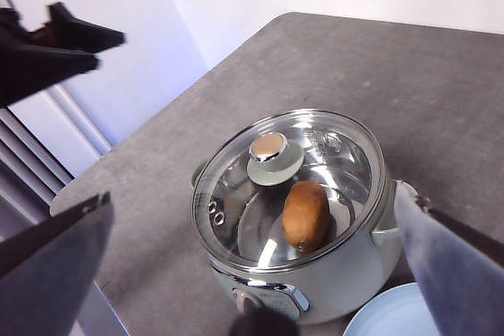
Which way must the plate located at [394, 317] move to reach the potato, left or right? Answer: Left.
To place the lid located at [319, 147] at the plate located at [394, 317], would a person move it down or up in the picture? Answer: Down.
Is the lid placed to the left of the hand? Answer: No.
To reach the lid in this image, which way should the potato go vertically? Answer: Up.
